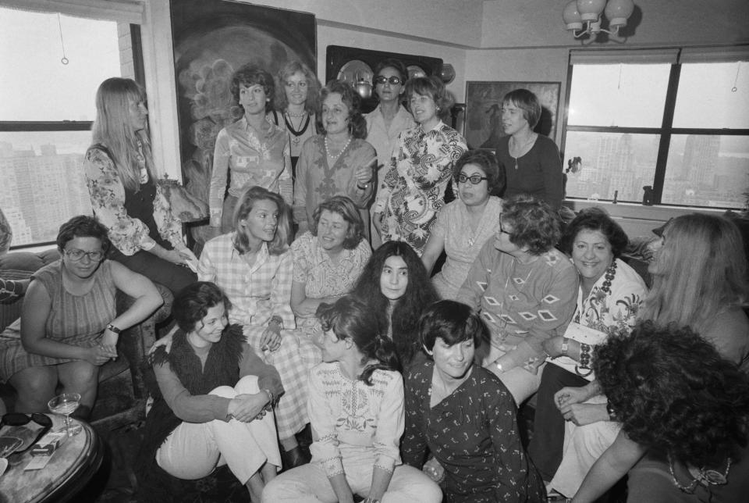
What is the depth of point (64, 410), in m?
2.035
